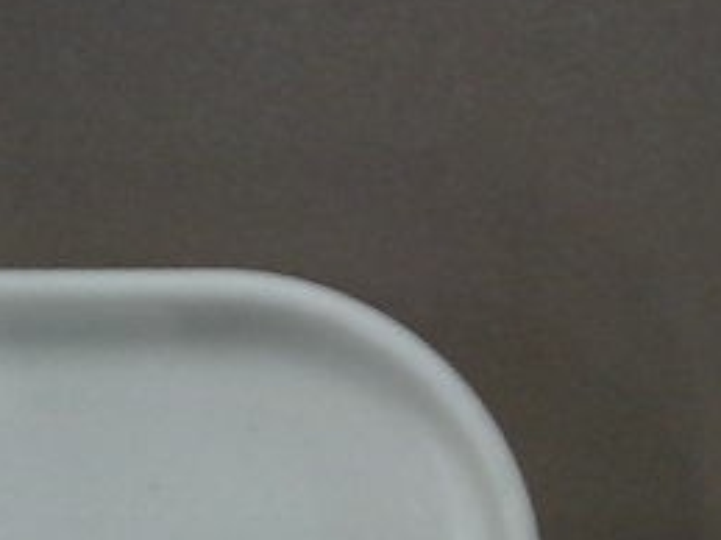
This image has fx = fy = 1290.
How much distance separates the camera from point (700, 485) in inches? Leave out the unit.
=> 5.9
From the camera, how far is point (379, 207) in inches? Leave out the unit.
=> 5.8
Point (276, 438) from point (379, 207), distance in inches? Leave out the unit.
=> 1.1
Please give distance of point (6, 43) from point (644, 57). I need it in inches. Leave out the unit.
=> 2.8
I need the actual distance from point (279, 402) to point (700, 485), not the on-screen one. I need it in inches. Leave out the unit.
=> 2.0
Has point (276, 438) got more than 3 inches of space between it and the camera?
=> Yes
